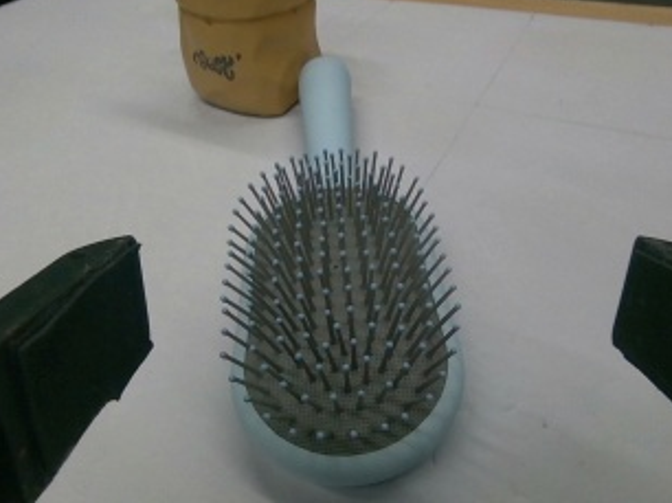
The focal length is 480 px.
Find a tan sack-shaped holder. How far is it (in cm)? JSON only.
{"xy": [249, 34], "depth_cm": 24.8}
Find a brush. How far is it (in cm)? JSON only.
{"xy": [312, 418], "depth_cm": 12.6}
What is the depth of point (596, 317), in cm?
16.6
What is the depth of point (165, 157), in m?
0.26
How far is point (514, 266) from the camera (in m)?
0.19
